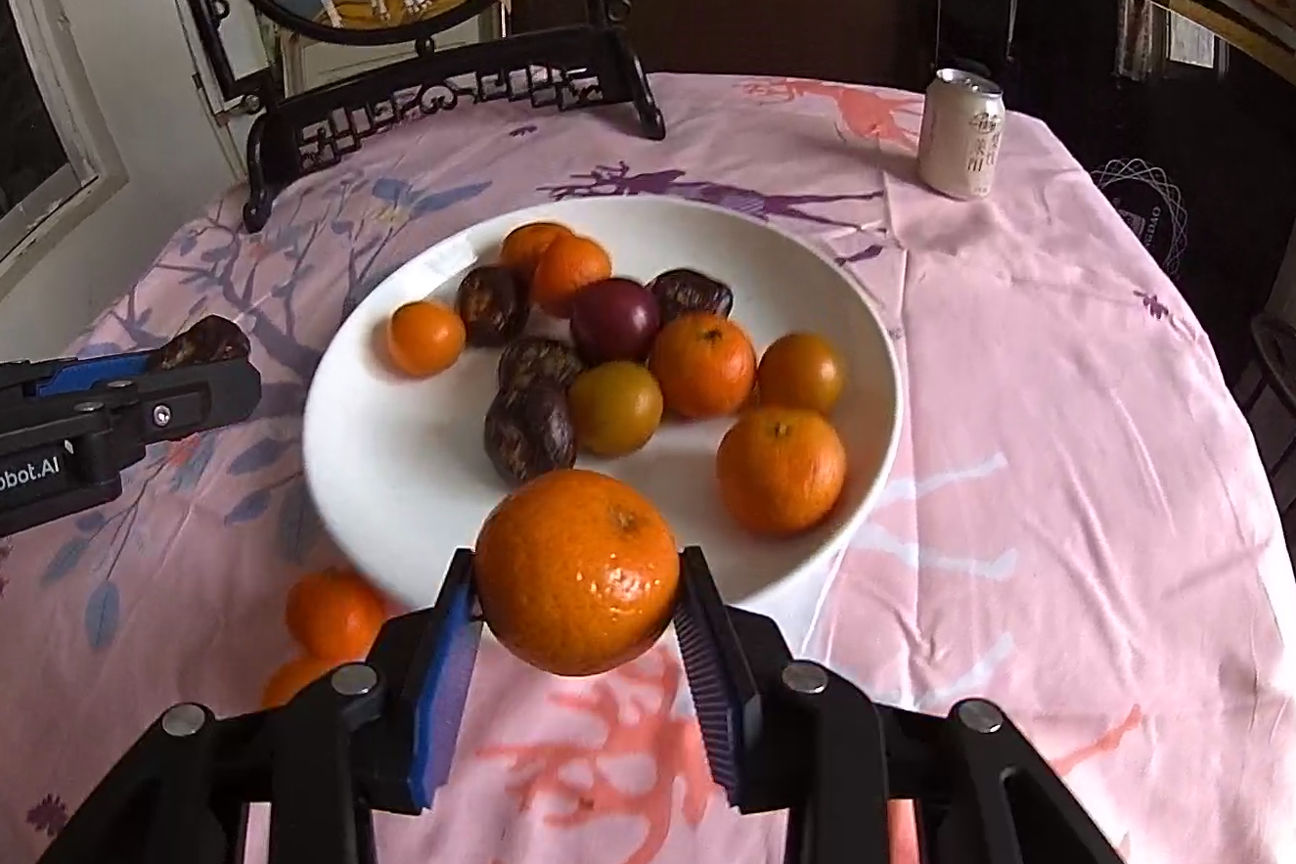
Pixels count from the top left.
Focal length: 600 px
Prompt: will need to grip the orange tangerine located at (579, 569), how wide is it
Answer in centimetres. Digits only.
Response: 3.9

